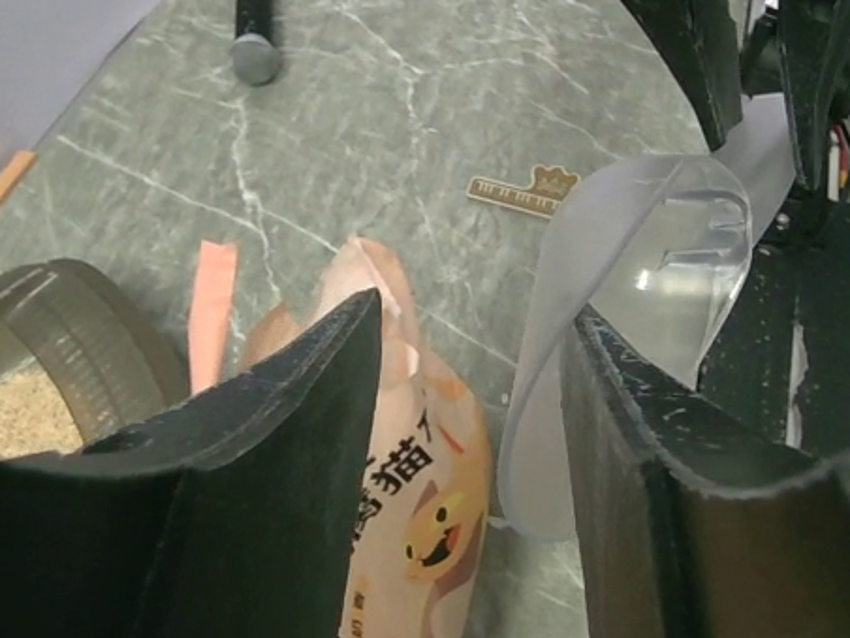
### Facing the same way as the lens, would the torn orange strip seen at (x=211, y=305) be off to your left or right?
Left.

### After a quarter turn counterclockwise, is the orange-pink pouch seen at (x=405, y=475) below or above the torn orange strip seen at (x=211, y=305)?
Above.

